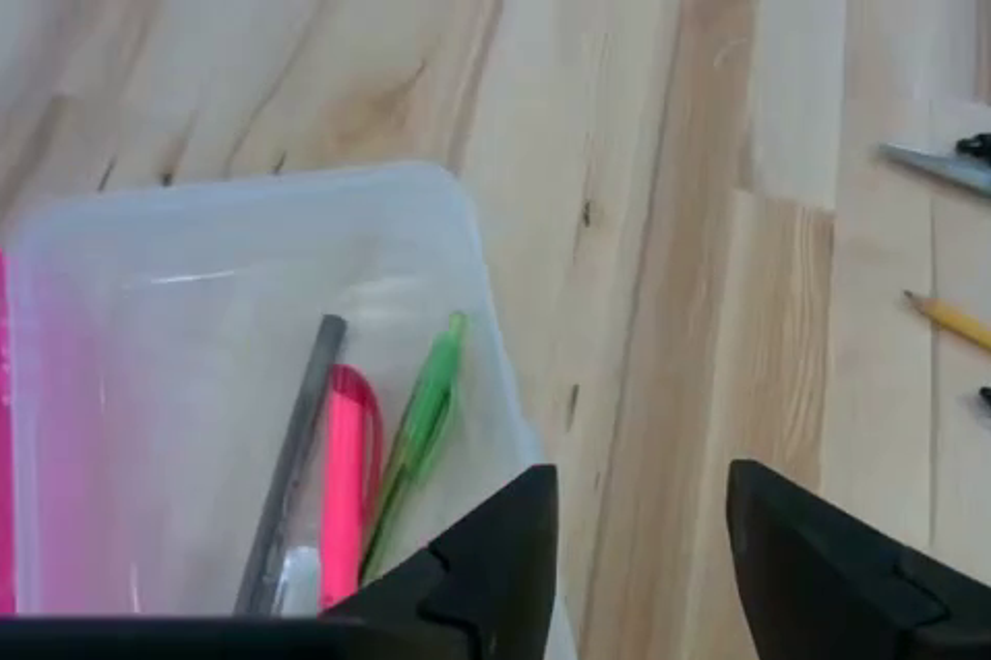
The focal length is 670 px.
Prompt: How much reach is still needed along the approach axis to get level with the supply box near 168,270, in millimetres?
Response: 125 mm

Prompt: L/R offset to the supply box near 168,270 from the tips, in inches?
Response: Left by 5.9 in

